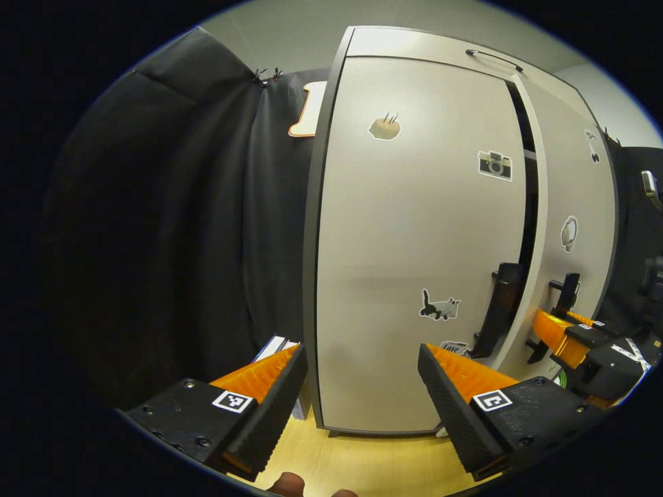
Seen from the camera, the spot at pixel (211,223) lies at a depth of 57.8cm.
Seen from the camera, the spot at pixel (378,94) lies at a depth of 20.3cm.
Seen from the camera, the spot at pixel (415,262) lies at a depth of 22.2cm.
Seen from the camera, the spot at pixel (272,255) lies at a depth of 68.3cm.
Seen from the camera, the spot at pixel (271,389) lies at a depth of 8.3cm.
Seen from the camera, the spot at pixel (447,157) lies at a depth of 19.9cm.
